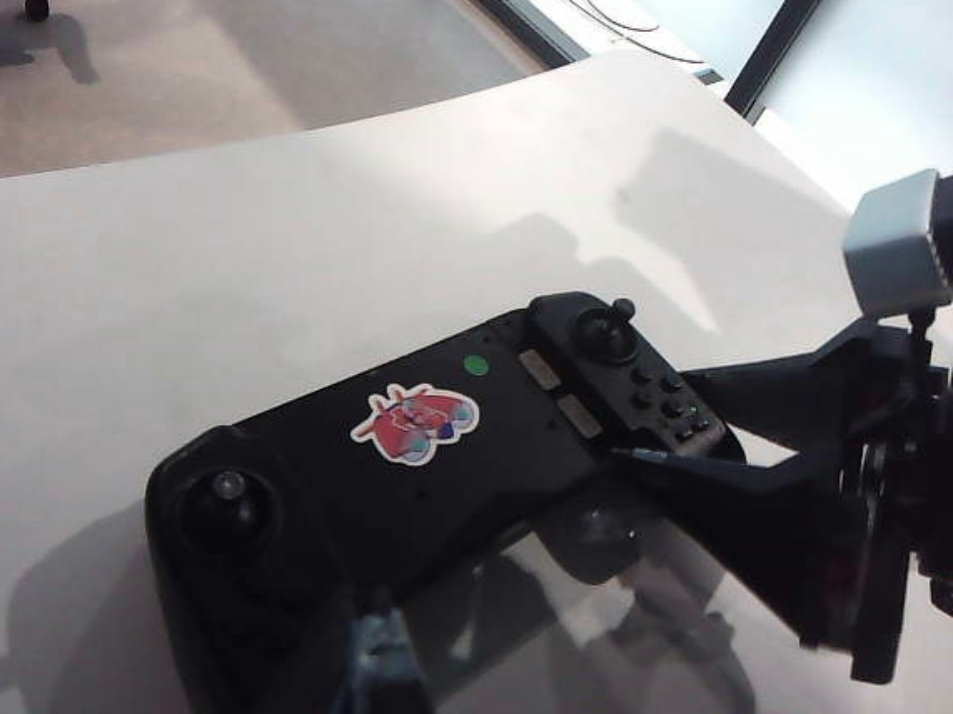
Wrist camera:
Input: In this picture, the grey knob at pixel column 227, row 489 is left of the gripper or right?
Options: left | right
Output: left
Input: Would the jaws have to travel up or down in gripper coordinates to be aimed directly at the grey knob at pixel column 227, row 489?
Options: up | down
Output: down
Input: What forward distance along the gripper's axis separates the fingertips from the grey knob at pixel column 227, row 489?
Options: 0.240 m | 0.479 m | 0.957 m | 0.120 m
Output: 0.120 m
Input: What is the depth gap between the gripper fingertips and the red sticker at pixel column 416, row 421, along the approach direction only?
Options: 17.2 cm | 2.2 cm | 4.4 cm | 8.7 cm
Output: 17.2 cm
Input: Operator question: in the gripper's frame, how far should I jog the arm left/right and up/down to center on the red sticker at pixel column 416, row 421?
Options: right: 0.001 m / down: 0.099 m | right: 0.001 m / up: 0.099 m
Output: right: 0.001 m / down: 0.099 m
